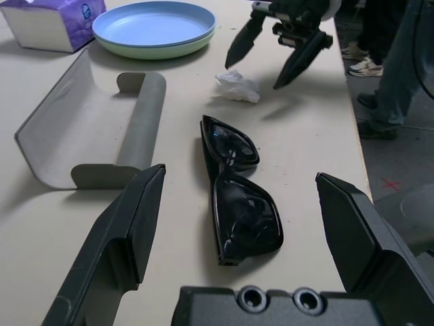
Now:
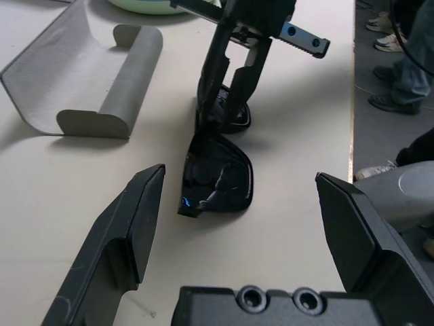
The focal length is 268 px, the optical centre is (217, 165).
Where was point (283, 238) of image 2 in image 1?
[318, 283]
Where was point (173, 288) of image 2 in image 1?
out of view
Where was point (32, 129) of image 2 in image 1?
[44, 185]
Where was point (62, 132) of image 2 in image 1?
[75, 186]
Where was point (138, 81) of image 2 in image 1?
[149, 128]
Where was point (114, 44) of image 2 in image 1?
[117, 91]
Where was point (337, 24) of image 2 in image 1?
[326, 61]
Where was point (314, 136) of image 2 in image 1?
[328, 173]
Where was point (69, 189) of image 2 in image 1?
hidden
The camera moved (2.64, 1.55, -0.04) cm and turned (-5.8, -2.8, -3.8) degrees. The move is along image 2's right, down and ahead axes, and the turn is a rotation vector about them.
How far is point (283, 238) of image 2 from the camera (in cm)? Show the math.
Match in image 1: (318, 283)
Lens distortion: small
With the camera's turn undone = (318, 283) rotated by (5.8, 2.8, 3.8) degrees = (322, 260)
Parallax in x = 322 - 283 = 39 px
Pixels from centre = 322 - 217 = 105 px
Depth = (focal length * move right - pixels from centre * move ahead) / parallax = (268 * 2.64 - 105 * (-0.04)) / 39 = (707.52 - (-4.2)) / 39 = 711.72 / 39 = 18.2 cm
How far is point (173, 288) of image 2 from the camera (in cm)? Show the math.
Match in image 1: out of view, so can't triangulate
Depth by eye ~ 15.9 cm
